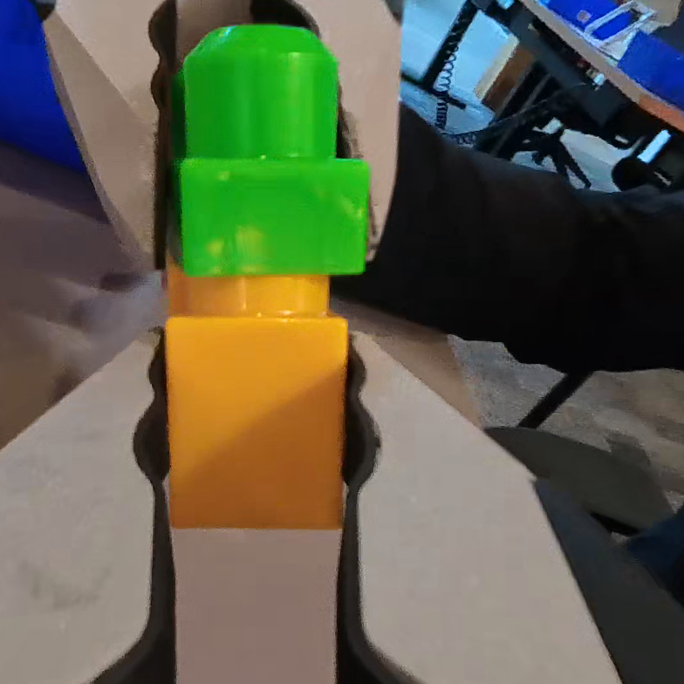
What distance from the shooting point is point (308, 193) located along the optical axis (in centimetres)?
11.6

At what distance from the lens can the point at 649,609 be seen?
0.256 ft

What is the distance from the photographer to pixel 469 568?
81 millimetres

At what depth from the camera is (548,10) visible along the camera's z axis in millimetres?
2495

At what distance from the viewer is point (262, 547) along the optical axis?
230 millimetres
